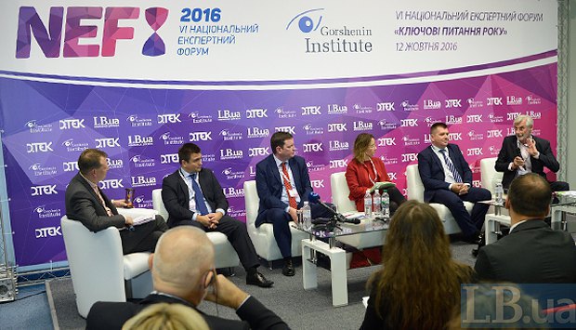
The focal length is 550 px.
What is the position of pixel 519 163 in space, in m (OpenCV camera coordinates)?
(2.47, -0.02, 5.89)

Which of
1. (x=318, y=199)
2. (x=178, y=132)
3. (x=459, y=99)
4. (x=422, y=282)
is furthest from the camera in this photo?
(x=459, y=99)

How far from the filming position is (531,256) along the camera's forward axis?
2.13 m

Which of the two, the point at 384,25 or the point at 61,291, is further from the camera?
the point at 384,25

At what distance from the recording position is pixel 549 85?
735cm

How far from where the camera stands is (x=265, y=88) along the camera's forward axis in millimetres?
6008

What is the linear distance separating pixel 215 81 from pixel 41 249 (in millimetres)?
2373

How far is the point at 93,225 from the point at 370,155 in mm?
2974

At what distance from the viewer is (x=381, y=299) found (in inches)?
76.1

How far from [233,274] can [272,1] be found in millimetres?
2933

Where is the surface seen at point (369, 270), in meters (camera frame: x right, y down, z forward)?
(0.75, 0.97, 5.12)

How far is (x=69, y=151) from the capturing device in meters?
5.31

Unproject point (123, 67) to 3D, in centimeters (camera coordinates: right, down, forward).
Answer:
(-163, -96, 547)

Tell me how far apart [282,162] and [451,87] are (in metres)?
2.64

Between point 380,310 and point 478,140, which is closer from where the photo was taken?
point 380,310

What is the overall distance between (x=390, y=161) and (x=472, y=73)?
1.59 meters

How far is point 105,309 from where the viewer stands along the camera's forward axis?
1.71 metres

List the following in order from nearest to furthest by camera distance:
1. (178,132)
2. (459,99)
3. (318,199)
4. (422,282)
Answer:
(422,282) < (318,199) < (178,132) < (459,99)

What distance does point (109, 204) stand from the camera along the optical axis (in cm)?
450

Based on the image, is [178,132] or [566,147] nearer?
[178,132]

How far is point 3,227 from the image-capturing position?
15.5ft

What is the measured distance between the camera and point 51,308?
4387mm

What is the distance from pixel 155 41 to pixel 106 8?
21.5 inches
